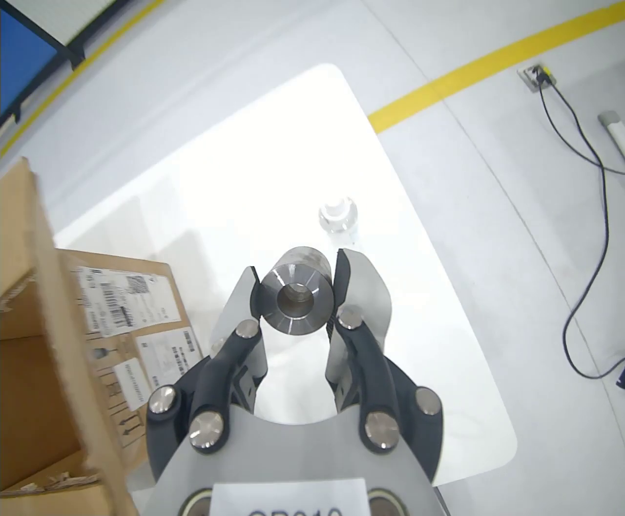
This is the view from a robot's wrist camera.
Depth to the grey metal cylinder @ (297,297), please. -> about 11.8 centimeters
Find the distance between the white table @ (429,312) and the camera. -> about 28.3 centimeters
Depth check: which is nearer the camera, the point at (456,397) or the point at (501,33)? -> the point at (456,397)
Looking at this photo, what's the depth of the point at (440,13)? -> about 100.1 centimeters
